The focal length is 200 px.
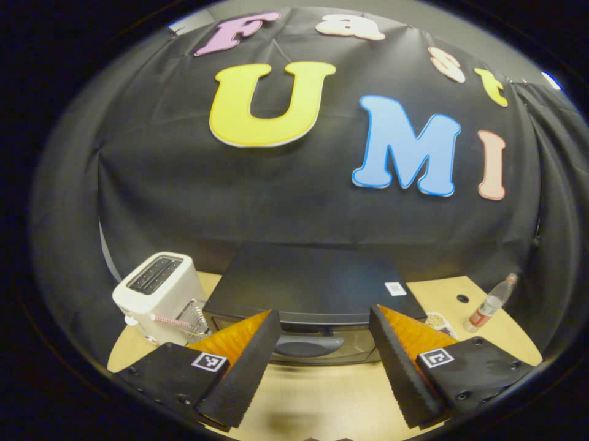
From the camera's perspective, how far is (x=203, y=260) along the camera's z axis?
610 mm

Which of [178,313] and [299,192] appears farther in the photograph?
[299,192]

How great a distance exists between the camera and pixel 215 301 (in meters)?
0.25

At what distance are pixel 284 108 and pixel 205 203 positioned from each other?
36.9 centimetres

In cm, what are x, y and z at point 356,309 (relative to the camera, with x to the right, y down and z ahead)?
(8.8, 14.9, 25.1)

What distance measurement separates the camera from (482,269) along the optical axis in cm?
57.0

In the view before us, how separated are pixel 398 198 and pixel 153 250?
34.65 inches

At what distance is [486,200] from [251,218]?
2.786ft

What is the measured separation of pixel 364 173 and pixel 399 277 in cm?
31.8

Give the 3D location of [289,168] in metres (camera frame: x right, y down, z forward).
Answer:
(-0.014, -0.153, 0.489)

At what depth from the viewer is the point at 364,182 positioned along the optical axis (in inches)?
19.49

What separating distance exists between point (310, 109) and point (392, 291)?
1.671ft

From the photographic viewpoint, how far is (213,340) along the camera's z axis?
9.0 centimetres

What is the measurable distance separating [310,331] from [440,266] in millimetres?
635

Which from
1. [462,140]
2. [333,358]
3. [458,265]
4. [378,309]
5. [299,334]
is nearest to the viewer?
[378,309]

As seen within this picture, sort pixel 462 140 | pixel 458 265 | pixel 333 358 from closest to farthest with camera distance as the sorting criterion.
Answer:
pixel 333 358
pixel 462 140
pixel 458 265

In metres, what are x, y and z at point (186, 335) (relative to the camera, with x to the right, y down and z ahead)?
(-0.245, 0.274, 0.306)

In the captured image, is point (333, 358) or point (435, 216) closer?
point (333, 358)

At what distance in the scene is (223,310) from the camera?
23.8cm

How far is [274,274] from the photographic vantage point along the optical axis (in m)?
0.34

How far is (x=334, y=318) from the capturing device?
0.770 feet

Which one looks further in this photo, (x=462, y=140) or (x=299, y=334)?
(x=462, y=140)

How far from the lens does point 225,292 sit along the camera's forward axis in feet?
0.91
